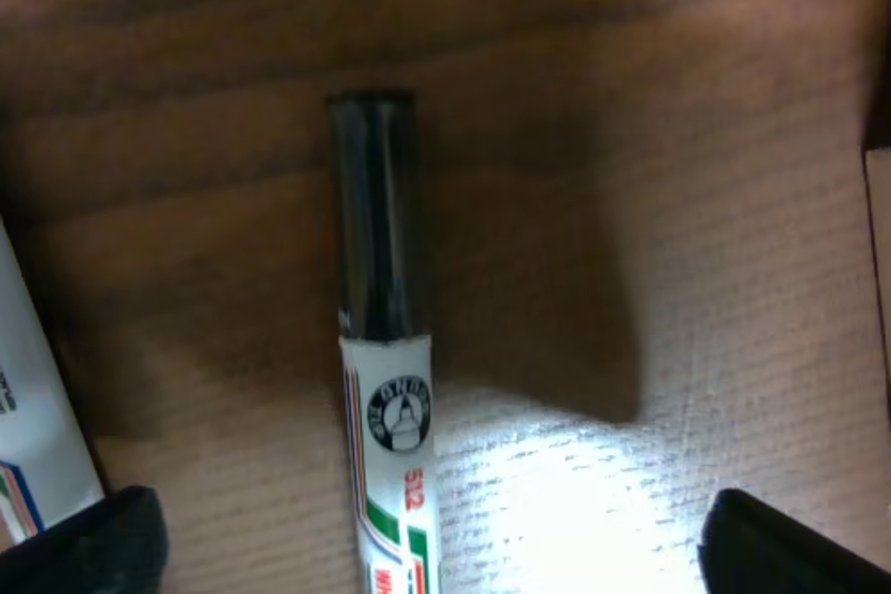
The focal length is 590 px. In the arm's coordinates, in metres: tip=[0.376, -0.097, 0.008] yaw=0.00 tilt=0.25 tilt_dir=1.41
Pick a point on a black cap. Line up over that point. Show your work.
Black cap: pixel (375, 132)
Where the gripper would land: (423, 512)
Error right in the image ≈ -0.007 m
Error up in the image ≈ 0.061 m
Image right, in the arm's axes = (cos(yaw), sin(yaw)) = (cos(0.00), sin(0.00)) = (1.000, 0.000)
Image up, in the arm's axes = (-sin(yaw), cos(yaw)) = (0.000, 1.000)
Move = error right * image right + error up * image up = -0.007 * (1.000, 0.000) + 0.061 * (0.000, 1.000) = (-0.007, 0.061) m
Target = tip + move = (0.376, -0.097) + (-0.007, 0.061) = (0.369, -0.036) m
Distance to move = sqrt((-0.007)^2 + 0.061^2) = 0.061 m
Lined up already (within 0.02 m)? 0.061 >= 0.02, so no
